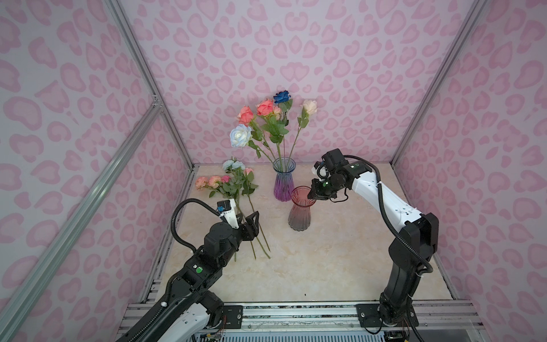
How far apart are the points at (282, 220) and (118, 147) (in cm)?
69.8
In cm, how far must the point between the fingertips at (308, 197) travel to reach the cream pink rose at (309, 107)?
36.6
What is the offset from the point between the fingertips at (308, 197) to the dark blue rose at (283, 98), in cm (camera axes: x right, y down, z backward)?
-10.1, -40.1, -1.9
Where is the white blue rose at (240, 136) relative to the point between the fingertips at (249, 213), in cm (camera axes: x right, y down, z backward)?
-2.6, -26.1, 3.9
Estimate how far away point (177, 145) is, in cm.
112.0
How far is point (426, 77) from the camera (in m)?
0.896
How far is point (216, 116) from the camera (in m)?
1.040
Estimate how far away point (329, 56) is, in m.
0.848
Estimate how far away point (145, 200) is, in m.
0.890
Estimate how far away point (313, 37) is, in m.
0.801
